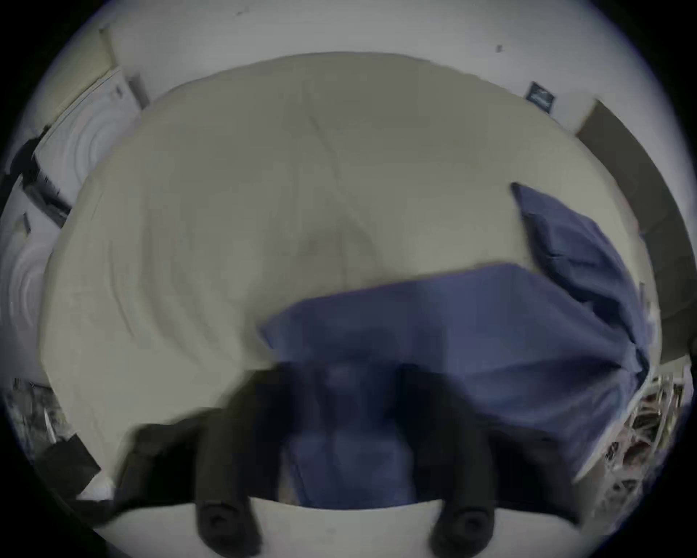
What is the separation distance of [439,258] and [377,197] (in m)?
0.063

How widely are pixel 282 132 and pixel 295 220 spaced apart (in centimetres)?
12.9

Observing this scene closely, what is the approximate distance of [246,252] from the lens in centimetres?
13.1

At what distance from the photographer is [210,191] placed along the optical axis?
150 millimetres

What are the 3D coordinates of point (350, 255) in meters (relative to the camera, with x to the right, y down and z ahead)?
(0.001, -0.015, 0.129)

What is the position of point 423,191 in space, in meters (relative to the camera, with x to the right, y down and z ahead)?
(0.059, -0.071, 0.148)

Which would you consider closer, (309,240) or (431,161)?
(309,240)

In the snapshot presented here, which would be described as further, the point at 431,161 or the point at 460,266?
the point at 431,161

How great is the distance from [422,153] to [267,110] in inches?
8.53

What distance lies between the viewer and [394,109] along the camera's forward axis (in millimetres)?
202

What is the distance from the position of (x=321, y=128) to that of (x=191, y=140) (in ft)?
0.672

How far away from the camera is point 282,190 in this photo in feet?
0.483

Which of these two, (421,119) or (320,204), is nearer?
(320,204)

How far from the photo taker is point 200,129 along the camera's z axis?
0.669ft

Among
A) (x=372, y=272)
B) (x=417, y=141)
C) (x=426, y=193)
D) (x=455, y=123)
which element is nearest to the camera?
(x=372, y=272)

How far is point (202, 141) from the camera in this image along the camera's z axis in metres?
0.188

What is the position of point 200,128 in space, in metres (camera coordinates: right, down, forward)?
(-0.231, -0.236, 0.207)

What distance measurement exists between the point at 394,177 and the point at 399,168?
0.015m

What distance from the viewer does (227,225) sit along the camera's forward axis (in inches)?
5.39

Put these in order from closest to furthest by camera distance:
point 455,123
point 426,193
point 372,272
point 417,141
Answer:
point 372,272 < point 426,193 < point 417,141 < point 455,123

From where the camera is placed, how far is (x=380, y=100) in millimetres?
213

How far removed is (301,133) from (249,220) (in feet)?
0.383

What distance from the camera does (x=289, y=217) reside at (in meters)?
0.139
